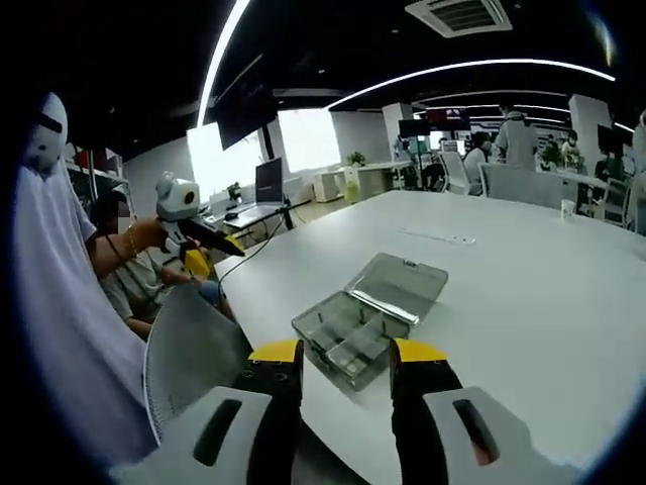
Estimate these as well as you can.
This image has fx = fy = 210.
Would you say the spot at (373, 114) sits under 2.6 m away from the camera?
No.

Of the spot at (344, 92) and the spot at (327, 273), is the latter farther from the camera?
No.

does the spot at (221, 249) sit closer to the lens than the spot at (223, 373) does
No.

